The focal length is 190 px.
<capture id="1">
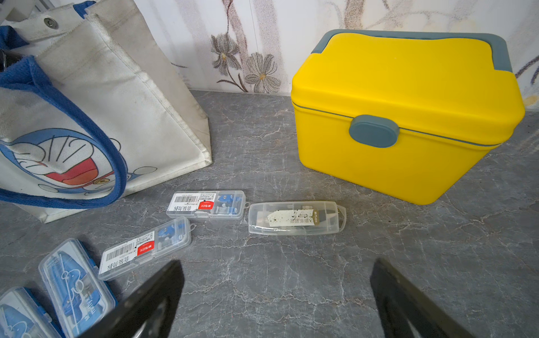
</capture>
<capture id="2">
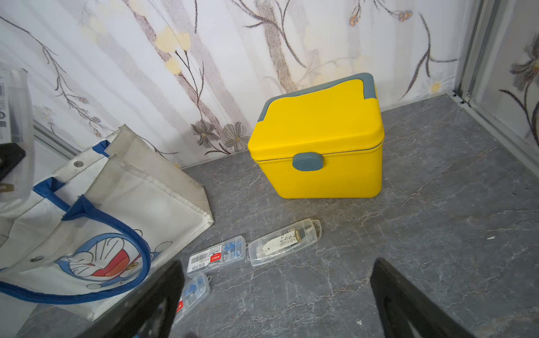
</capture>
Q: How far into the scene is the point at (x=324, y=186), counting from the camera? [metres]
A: 0.341 meters
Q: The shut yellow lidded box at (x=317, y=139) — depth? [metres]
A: 0.271 meters
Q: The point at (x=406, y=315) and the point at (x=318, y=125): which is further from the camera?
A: the point at (x=318, y=125)
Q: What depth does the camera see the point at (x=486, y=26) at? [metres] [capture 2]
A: 0.357 meters
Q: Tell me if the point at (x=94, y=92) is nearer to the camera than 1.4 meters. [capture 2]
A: yes
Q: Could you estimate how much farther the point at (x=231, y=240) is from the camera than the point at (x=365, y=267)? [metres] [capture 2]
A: 0.108 meters
